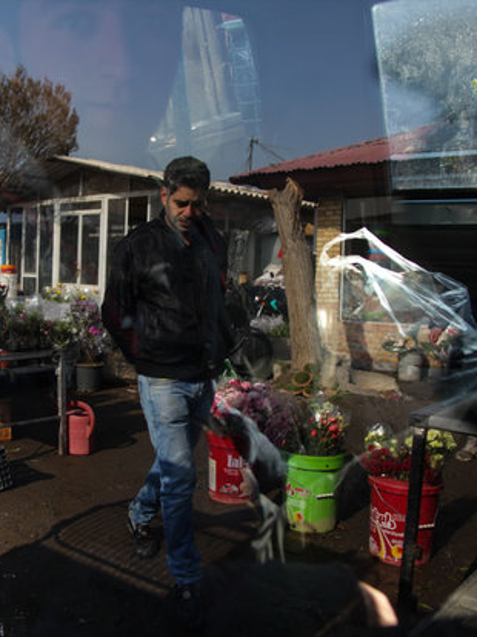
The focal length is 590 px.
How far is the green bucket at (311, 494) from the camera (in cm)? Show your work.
Edges: (314, 455), (314, 534)
Physical size ≈ 38.9 cm
Size in the image = 534 - 455 = 79 px
Distance from the camera = focal length * physical size / size in the image = 590 * 38.9 / 79 = 290.5 cm
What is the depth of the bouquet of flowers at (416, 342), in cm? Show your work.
Edges: (382, 344), (454, 347)
Physical size ≈ 18.8 cm
Size in the image = sqrt((454 - 382)^2 + (347 - 344)^2) = 72 px
Distance from the camera = focal length * physical size / size in the image = 590 * 18.8 / 72 = 154.1 cm
